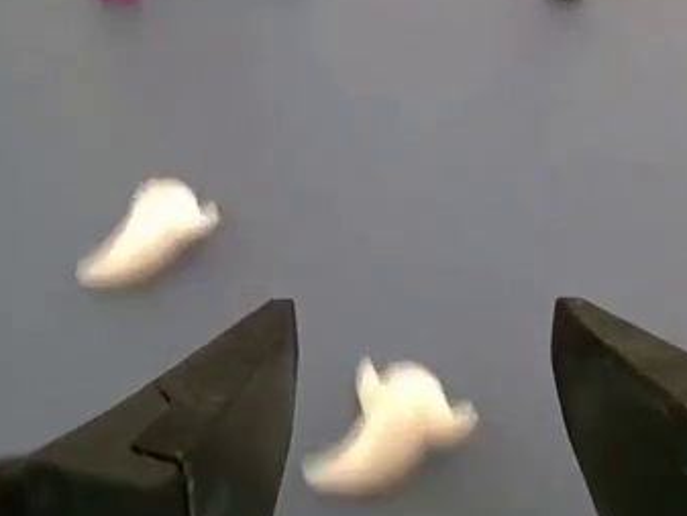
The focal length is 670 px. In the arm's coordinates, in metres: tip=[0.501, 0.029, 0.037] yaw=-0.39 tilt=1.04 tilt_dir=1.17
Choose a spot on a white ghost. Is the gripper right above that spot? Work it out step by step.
White ghost: at (408, 425)
Where the gripper would land: (419, 402)
Gap right in the image ~ -0.002 m
Gap up in the image ~ -0.004 m
Image right, in the arm's axes = (cos(yaw), sin(yaw)) = (cos(-0.39), sin(-0.39)) = (0.925, -0.380)
Image up, in the arm's axes = (-sin(yaw), cos(yaw)) = (0.380, 0.925)
Move = gap right * image right + gap up * image up = -0.002 * (0.925, -0.380) + (-0.004) * (0.380, 0.925) = (-0.003, -0.003) m
Goal = tip + move = (0.501, 0.029) + (-0.003, -0.003) = (0.498, 0.026) m
Length of the move = sqrt((-0.003)**2 + (-0.003)**2) = 0.004 m
Lined up (within 0.02 m)? 0.004 < 0.02, so yes
